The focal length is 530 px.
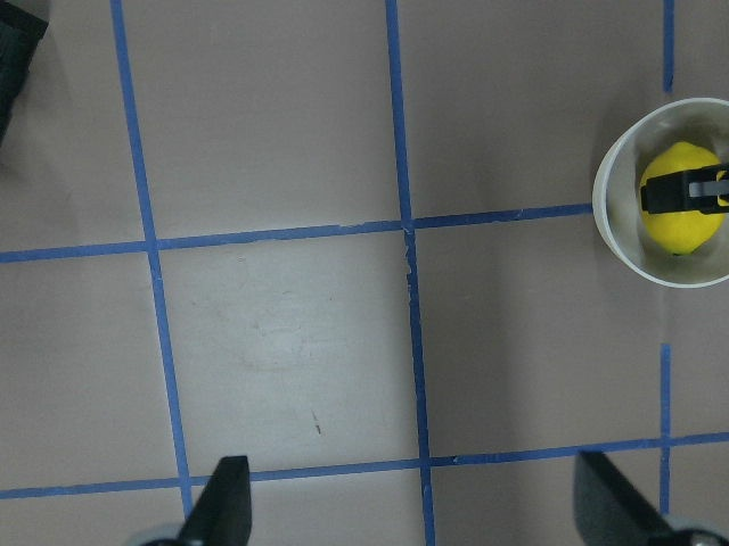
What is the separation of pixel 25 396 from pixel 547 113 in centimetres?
56.1

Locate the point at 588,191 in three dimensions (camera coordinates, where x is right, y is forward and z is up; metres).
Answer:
(0.203, 0.487, 0.077)

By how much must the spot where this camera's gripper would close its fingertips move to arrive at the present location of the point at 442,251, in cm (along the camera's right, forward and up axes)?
(5.8, 33.3, 7.9)

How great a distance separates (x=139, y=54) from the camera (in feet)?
1.525

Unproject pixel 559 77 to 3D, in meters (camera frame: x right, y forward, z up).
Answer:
(0.171, 0.471, 0.176)

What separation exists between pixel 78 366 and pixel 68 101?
9.71 inches

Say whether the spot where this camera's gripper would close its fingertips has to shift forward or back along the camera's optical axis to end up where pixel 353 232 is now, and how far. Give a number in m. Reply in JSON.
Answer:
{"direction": "forward", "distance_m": 0.330}

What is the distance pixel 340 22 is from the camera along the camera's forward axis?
462 mm

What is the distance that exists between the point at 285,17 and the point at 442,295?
0.937 feet

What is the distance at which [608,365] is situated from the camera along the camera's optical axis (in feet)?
1.683

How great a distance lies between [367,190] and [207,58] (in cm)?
18.2

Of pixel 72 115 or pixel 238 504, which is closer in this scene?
pixel 238 504

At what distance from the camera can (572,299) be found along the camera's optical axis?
19.77 inches

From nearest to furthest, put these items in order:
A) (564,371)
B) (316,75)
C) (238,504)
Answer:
(238,504) < (316,75) < (564,371)

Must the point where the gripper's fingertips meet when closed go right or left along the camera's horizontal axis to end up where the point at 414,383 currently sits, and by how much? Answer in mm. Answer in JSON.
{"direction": "right", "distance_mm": 33}

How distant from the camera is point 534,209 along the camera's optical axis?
0.488 metres

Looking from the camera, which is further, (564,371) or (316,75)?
(564,371)

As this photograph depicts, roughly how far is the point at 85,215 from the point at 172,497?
28.9 centimetres

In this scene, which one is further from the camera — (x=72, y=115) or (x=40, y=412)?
(x=40, y=412)

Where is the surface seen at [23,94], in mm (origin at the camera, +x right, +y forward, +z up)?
(-307, 469, 161)

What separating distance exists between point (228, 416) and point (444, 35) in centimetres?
40.8

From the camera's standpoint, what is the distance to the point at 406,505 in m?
0.533

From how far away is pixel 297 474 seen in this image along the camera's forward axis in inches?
20.74

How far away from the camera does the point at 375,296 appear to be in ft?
1.639

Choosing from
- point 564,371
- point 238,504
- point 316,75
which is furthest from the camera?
point 564,371

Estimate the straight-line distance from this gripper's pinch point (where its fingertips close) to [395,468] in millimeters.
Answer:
391

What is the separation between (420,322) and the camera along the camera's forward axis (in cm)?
50.4
